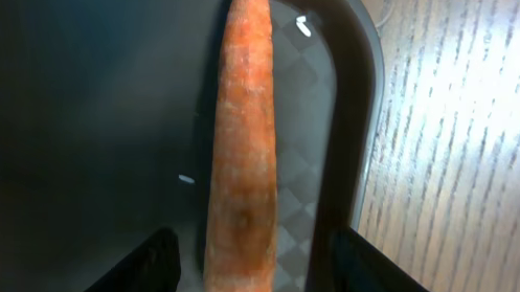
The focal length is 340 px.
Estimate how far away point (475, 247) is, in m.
0.143
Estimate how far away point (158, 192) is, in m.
0.145
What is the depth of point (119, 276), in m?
0.066
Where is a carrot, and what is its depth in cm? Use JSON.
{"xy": [241, 248], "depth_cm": 11.8}
